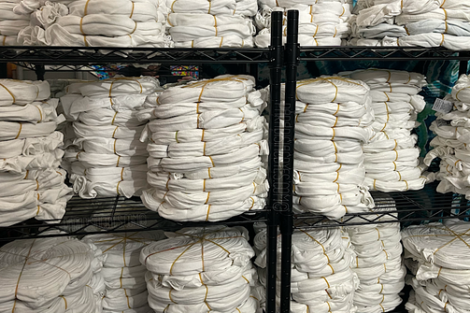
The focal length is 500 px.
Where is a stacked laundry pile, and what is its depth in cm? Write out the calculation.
Location: (206, 149)
Edges: (190, 219), (225, 75)
Apparent span = √((225 − 190)² + (219 − 75)²) = 148 px
True span ≈ 35.0 cm
Depth = focal length × true span / apparent span = 500 × 35.0 / 148 = 118.2 cm
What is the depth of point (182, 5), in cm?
125.4
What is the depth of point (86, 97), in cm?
126.2
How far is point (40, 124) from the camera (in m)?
1.183
